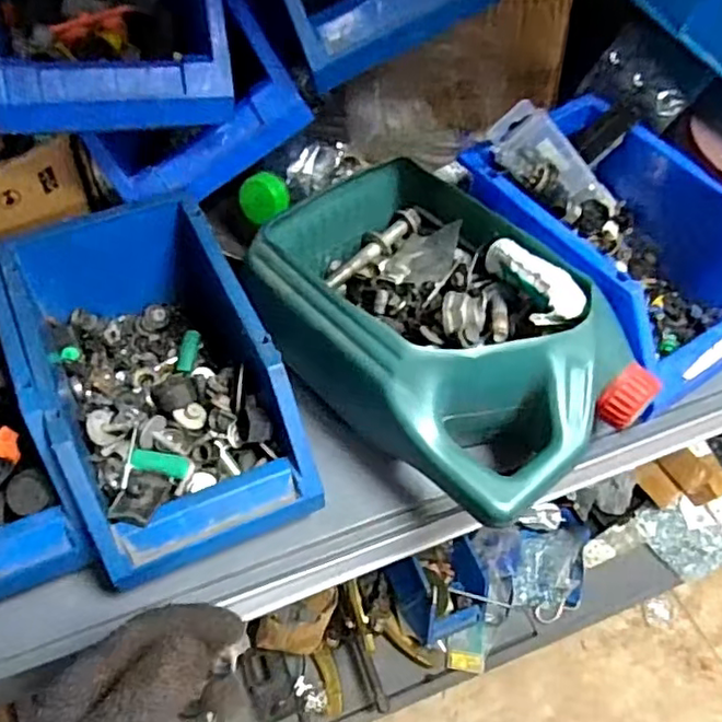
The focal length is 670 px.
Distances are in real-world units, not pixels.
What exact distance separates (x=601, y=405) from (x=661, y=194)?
263 millimetres

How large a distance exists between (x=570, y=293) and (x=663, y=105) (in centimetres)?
24.1

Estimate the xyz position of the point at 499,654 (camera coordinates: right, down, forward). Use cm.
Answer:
(27.0, 57.6, 127.2)

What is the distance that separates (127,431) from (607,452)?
37.5 centimetres

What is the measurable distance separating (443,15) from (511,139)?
0.10 m

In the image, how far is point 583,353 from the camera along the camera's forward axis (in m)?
0.46

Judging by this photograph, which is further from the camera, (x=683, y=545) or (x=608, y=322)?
(x=683, y=545)

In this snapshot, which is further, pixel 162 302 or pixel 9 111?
pixel 162 302

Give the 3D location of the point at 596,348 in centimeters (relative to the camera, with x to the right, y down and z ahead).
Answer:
(15.9, -0.6, 46.6)

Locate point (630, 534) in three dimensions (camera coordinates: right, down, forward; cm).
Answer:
(56.1, 36.5, 139.4)

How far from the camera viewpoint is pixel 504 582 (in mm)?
1312

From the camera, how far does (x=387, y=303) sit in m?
0.56

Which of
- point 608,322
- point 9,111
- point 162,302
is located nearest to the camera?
point 9,111

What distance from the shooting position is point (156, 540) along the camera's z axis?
41.6cm

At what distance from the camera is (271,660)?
1.19 meters

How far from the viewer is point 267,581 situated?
48.2 cm

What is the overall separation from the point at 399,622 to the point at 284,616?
0.24 m

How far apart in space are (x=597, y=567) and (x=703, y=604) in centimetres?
29.3

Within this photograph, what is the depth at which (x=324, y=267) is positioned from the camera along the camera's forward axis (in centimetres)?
57.5

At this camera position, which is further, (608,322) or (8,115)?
(608,322)

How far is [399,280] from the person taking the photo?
55.4 centimetres

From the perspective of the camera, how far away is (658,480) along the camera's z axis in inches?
55.35

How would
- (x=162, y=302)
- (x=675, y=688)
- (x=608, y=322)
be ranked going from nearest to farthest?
1. (x=608, y=322)
2. (x=162, y=302)
3. (x=675, y=688)
